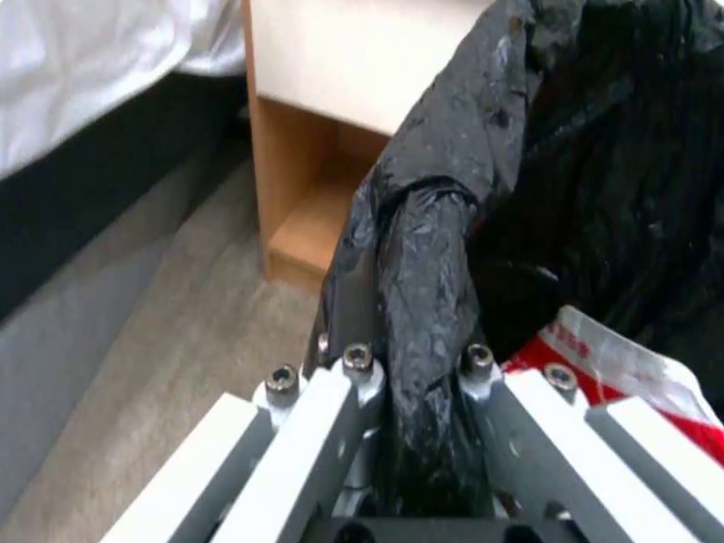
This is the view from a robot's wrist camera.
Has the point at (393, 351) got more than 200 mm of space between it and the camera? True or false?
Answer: False.
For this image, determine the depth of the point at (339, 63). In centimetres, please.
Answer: I'd estimate 44.2 cm.
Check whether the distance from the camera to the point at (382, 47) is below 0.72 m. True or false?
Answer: True.
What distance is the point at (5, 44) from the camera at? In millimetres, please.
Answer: 261 mm or so.
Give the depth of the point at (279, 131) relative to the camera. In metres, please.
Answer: Depth: 0.597 m.
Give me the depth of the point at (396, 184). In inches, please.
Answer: Depth: 4.7 in.
